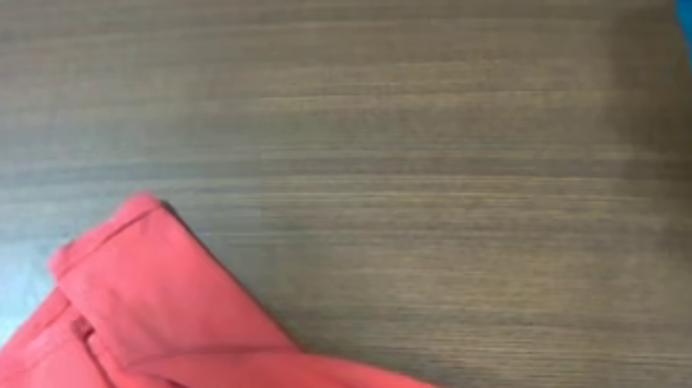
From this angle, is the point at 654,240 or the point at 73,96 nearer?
the point at 654,240

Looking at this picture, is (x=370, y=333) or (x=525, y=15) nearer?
(x=370, y=333)

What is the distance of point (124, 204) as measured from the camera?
0.487 metres

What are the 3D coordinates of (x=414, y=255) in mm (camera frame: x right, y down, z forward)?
(44, 39, 433)

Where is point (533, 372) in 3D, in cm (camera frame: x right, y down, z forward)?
(10.8, 10.2, 38.8)

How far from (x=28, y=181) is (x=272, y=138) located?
0.600 feet

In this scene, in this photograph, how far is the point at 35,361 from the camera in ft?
1.442

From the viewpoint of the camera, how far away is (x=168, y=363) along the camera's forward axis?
40.8 cm

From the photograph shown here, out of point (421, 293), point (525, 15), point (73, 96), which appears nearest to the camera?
point (421, 293)

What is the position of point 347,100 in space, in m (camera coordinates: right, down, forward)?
(0.002, -0.067, 0.494)

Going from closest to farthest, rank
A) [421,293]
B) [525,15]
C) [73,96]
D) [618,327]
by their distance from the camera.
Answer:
[618,327], [421,293], [525,15], [73,96]

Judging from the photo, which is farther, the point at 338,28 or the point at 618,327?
the point at 338,28

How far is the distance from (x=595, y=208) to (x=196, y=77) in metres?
0.305

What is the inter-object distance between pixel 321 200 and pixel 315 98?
0.271ft

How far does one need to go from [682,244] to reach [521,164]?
0.110 metres

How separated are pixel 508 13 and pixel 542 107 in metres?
0.085

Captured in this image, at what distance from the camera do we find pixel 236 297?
436 mm

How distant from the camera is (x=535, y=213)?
43.0 centimetres

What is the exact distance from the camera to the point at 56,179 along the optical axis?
0.511 metres

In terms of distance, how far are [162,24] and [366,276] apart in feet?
0.908

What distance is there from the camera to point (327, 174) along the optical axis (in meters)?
0.470

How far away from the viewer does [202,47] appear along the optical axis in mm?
542

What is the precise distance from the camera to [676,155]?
1.406ft
